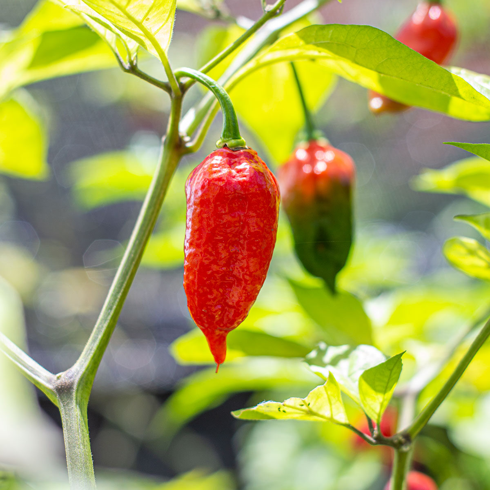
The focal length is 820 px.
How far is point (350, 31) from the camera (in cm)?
22.8
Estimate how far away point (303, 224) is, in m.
0.301
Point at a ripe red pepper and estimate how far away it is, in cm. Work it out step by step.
Pixel: (227, 240)
Opposite edges: (217, 370), (238, 150)
Size in the image = √((238 - 217)² + (370 - 150)²) = 221 px
Physical size ≈ 5.6 cm
Distance from the camera = focal length · physical size / size in the image = 820 · 5.6 / 221 = 20.8 cm
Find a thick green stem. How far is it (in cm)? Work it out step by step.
Pixel: (132, 256)
Opposite edges: (81, 398), (181, 102)
Size in the image = √((181 - 81)² + (398 - 102)²) = 312 px
Physical size ≈ 8.7 cm
Distance from the camera = focal length · physical size / size in the image = 820 · 8.7 / 312 = 22.9 cm
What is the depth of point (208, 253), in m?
0.210
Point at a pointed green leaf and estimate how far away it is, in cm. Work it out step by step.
Pixel: (303, 407)
Opposite edges: (233, 416), (342, 401)
Size in the image = √((342 - 233)² + (416 - 401)²) = 110 px
Physical size ≈ 3.1 cm
Distance from the camera = focal length · physical size / size in the image = 820 · 3.1 / 110 = 23.1 cm
